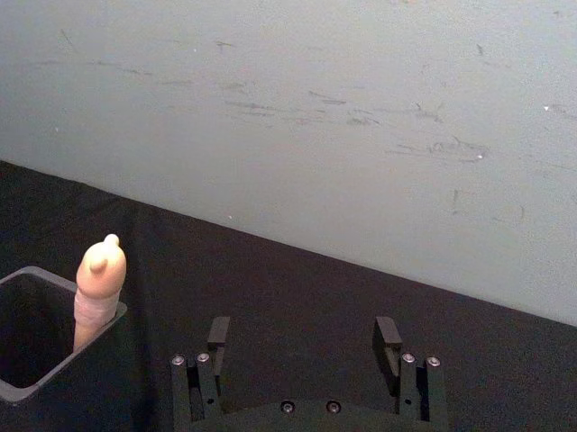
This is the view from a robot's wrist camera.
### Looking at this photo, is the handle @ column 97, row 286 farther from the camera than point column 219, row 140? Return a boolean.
False

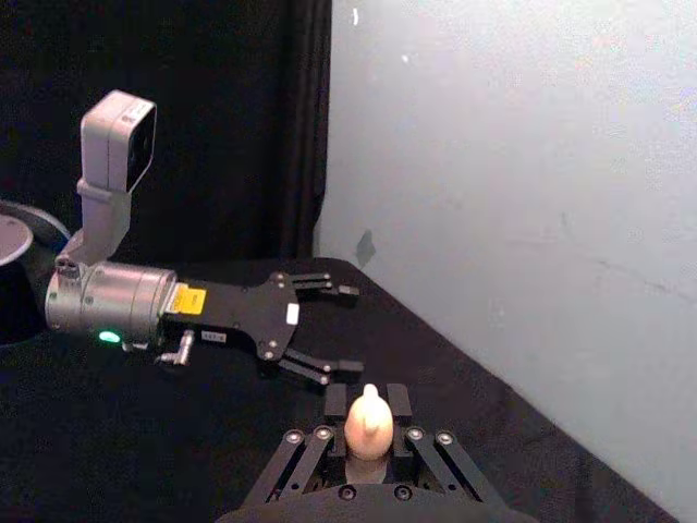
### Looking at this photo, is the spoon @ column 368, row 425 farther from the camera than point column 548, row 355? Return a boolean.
False

